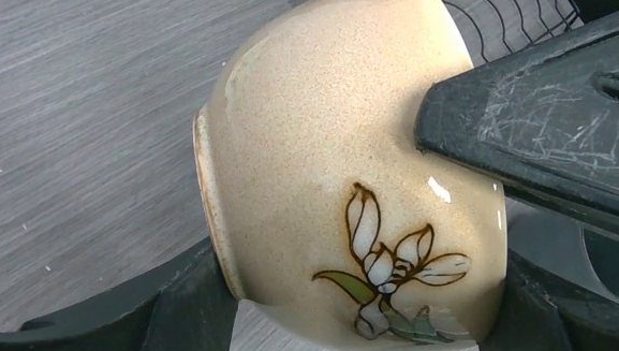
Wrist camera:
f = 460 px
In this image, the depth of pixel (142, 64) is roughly 330mm.
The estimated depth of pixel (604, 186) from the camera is 78mm.
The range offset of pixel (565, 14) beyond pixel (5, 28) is 166mm.
